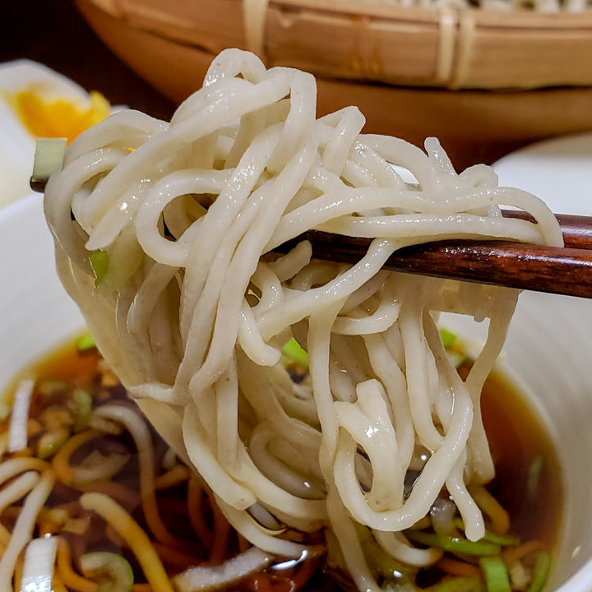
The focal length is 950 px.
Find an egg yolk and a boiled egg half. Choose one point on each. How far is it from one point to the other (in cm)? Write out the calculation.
Egg yolk: at (57, 114), depth: about 25.7 cm
Boiled egg half: at (20, 121), depth: about 24.8 cm
Gap across the image: about 0.8 cm
Depth gap = 25.7 - 24.8 = 0.9 cm
Straight-line distance = sqrt(gap across the image^2 + depth gap^2) = sqrt(0.8^2 + 0.9^2) = 1.2 cm
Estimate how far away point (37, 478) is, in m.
0.182
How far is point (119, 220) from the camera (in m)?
0.134
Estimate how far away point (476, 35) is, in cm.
21.0
